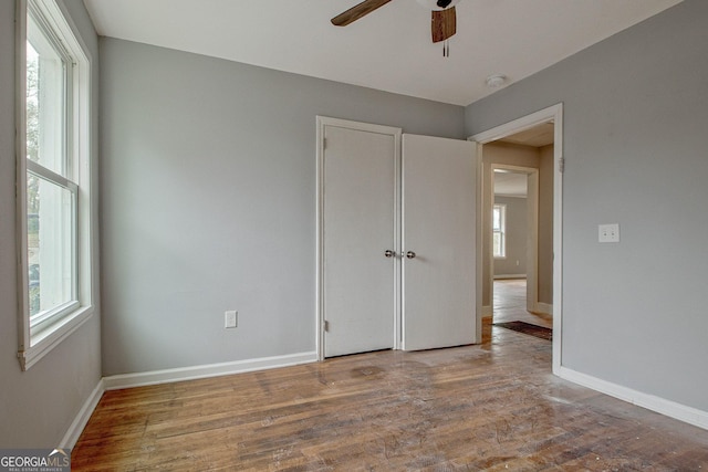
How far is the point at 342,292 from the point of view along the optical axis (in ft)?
10.5

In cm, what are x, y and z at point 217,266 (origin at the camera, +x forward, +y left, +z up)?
(281, 104, -24)

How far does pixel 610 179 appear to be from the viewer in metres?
2.48

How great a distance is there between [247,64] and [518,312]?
4.73 metres

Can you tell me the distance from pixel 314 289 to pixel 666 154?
2557 mm

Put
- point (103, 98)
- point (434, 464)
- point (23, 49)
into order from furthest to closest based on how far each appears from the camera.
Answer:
1. point (103, 98)
2. point (434, 464)
3. point (23, 49)

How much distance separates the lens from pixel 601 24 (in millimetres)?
2348

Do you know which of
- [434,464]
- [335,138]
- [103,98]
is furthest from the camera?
[335,138]

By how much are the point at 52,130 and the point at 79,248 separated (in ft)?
2.26

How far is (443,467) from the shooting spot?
1669 millimetres

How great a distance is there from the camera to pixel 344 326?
321 centimetres

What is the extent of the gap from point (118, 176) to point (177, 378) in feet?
4.93

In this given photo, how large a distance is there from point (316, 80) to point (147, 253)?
193 centimetres

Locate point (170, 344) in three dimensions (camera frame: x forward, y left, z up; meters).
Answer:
(2.69, 1.34, -0.79)

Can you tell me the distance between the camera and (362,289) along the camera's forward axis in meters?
3.28

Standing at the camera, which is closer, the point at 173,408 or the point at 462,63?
the point at 173,408

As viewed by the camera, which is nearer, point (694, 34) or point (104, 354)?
point (694, 34)

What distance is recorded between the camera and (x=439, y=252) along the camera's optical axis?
3480mm

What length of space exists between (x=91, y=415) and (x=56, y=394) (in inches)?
23.4

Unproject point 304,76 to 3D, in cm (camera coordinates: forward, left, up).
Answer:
(309, 41, 134)

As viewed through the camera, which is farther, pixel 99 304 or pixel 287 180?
pixel 287 180

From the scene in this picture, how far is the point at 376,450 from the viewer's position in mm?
1807

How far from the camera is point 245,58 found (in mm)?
2816
